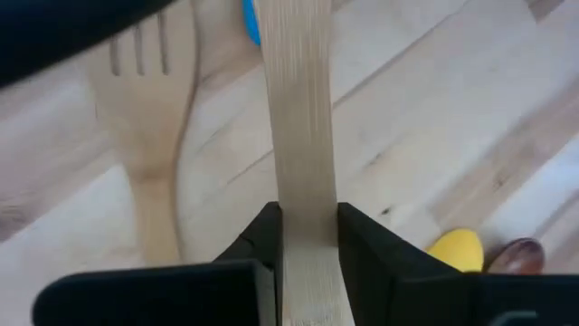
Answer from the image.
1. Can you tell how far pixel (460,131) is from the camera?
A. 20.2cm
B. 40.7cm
A
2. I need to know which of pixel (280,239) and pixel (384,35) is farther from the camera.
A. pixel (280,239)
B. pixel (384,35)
B
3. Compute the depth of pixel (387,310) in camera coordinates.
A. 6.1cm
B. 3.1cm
A
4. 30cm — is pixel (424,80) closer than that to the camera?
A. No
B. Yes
B
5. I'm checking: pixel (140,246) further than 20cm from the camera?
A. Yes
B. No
B
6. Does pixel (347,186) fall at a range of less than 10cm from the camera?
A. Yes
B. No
B
